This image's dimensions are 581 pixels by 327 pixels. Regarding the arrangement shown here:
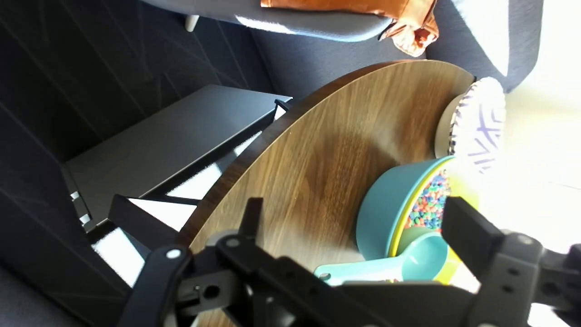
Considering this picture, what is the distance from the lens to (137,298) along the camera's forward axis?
88mm

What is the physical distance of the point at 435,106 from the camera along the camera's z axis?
41.5 cm

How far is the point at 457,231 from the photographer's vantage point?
0.147m

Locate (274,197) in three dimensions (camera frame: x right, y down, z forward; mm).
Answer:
(-17, 28, 293)

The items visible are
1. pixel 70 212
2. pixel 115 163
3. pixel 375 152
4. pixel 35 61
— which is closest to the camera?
pixel 375 152

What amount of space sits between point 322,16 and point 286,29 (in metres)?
0.081

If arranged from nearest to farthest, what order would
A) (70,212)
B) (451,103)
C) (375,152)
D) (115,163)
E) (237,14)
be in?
(375,152), (451,103), (237,14), (115,163), (70,212)

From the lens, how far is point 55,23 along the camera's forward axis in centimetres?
99.4

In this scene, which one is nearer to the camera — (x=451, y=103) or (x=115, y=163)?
(x=451, y=103)

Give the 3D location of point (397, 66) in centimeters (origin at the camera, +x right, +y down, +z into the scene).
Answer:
(10.9, -10.3, 34.6)

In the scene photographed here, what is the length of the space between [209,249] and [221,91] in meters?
0.987

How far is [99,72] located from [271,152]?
1063 mm

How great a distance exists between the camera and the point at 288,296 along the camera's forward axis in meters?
0.083

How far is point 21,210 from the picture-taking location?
1.066 meters

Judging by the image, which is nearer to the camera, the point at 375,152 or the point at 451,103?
the point at 375,152

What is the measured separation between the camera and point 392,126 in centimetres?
37.2

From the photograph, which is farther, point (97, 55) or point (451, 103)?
point (97, 55)

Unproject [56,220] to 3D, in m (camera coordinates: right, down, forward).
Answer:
(-0.803, 0.186, 1.128)

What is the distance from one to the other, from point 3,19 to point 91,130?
370 millimetres

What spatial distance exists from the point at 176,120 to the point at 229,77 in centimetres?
44.0

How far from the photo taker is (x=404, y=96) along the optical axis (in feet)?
1.207

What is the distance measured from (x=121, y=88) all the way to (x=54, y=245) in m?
0.589

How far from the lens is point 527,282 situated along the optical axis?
8.8 cm
